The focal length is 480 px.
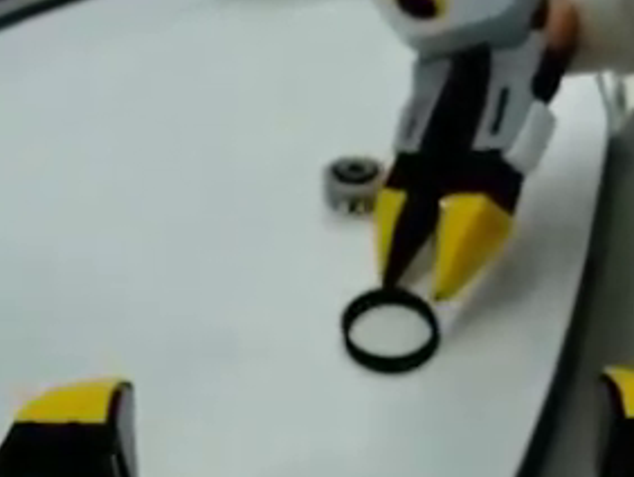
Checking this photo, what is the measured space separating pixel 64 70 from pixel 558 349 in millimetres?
659

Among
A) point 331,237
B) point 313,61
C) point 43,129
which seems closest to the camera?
point 331,237

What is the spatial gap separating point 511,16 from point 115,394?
0.215m

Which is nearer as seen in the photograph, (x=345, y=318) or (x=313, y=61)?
(x=345, y=318)

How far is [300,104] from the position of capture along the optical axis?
0.429 metres

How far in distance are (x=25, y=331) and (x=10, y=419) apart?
58mm

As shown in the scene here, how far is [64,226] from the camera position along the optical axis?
0.301 meters

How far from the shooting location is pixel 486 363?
208 mm

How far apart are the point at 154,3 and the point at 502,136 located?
3.021 feet

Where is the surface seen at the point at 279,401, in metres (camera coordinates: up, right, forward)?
(-0.072, -0.017, 0.201)

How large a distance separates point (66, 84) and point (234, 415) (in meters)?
0.510

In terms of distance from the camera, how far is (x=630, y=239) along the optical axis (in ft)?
0.867

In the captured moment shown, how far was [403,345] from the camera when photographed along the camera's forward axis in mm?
221

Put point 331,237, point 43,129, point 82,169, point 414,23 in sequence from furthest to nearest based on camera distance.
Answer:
point 43,129 > point 82,169 > point 331,237 > point 414,23

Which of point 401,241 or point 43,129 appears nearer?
point 401,241

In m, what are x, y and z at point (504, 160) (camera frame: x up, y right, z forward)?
(0.033, 0.084, 0.200)

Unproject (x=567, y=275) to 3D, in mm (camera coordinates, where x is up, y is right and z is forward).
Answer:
(-25, 139, 244)

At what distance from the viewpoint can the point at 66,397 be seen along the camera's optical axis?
0.096 meters

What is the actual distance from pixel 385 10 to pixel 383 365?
0.566ft

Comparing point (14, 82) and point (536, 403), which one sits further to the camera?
point (14, 82)

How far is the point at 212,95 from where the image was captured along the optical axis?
18.16 inches

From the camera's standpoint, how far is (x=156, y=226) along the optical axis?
29.9 cm

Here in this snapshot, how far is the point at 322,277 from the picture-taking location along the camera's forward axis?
0.258 metres
